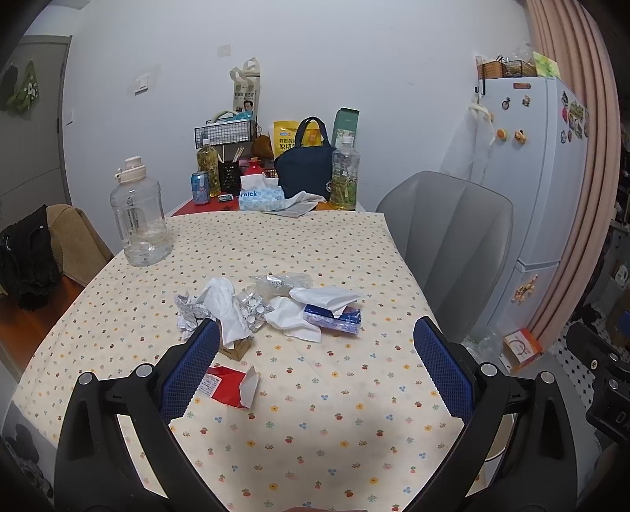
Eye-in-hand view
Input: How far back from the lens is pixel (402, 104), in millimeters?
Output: Pixel (402, 104) sits about 975 millimeters away.
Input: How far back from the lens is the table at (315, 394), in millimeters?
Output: The table at (315, 394) sits about 234 millimeters away.
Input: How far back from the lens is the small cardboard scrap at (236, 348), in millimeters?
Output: The small cardboard scrap at (236, 348) sits about 254 millimeters away.
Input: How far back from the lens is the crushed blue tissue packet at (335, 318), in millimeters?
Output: The crushed blue tissue packet at (335, 318) sits about 292 millimeters away.
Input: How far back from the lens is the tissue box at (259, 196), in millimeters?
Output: The tissue box at (259, 196) sits about 704 millimeters away.
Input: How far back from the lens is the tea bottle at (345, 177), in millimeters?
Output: The tea bottle at (345, 177) sits about 718 millimeters away.
